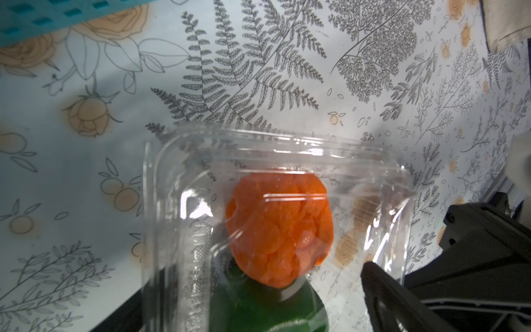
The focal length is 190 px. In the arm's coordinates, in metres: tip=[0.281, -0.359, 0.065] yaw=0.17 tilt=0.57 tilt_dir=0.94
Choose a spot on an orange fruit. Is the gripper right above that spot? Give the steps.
Orange fruit: at (279, 225)
Where the gripper would land: (266, 267)
Gap right in the image ≈ 0.008 m
Gap up in the image ≈ 0.019 m
Image right, in the arm's axes = (cos(yaw), sin(yaw)) = (cos(0.17), sin(0.17)) = (0.986, 0.169)
Image up, in the arm's axes = (-sin(yaw), cos(yaw)) = (-0.169, 0.986)
Move = gap right · image right + gap up · image up = 0.008 · (0.986, 0.169) + 0.019 · (-0.169, 0.986) = (0.005, 0.020) m
New position = tip + move = (0.281, -0.359) + (0.005, 0.020) = (0.286, -0.339) m
Length of the move = √(0.005² + 0.020²) = 0.021 m
Lined up (within 0.02 m)? 0.021 ≥ 0.02, so no
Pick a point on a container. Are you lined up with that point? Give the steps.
Container: at (200, 294)
Where the gripper would land: (266, 267)
Gap right in the image ≈ -0.031 m
Gap up in the image ≈ -0.031 m
Image right, in the arm's axes = (cos(yaw), sin(yaw)) = (cos(0.17), sin(0.17)) = (0.986, 0.169)
Image up, in the arm's axes = (-sin(yaw), cos(yaw)) = (-0.169, 0.986)
Move = gap right · image right + gap up · image up = -0.031 · (0.986, 0.169) + (-0.031) · (-0.169, 0.986) = (-0.025, -0.036) m
New position = tip + move = (0.281, -0.359) + (-0.025, -0.036) = (0.256, -0.395) m
Length of the move = √((-0.025)² + (-0.036)²) = 0.044 m
Lined up (within 0.02 m)? 0.044 ≥ 0.02, so no
